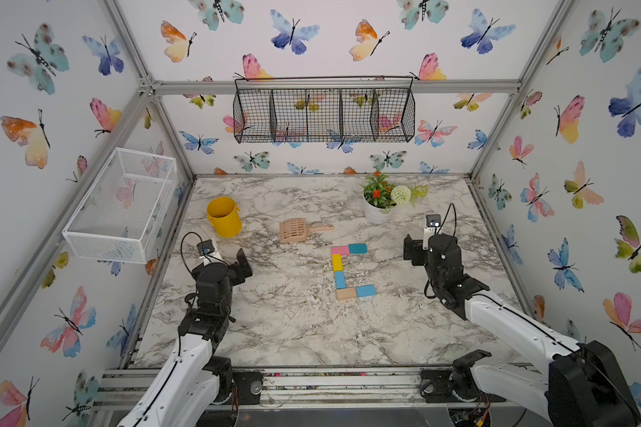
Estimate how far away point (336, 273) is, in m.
0.958
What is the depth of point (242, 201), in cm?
115.2
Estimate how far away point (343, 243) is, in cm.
103.2
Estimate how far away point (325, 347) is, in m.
0.820
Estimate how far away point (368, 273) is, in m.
0.961
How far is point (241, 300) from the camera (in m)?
0.906
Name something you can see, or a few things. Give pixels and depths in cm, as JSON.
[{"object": "pink building block", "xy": [342, 250], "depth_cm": 100.6}, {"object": "yellow building block", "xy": [337, 263], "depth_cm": 97.2}, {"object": "teal building block", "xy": [354, 248], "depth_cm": 101.0}, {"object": "beige plastic slotted scoop", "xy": [292, 230], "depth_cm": 105.0}]
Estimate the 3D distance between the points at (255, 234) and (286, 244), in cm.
12.0
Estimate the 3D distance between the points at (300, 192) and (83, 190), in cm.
69.3
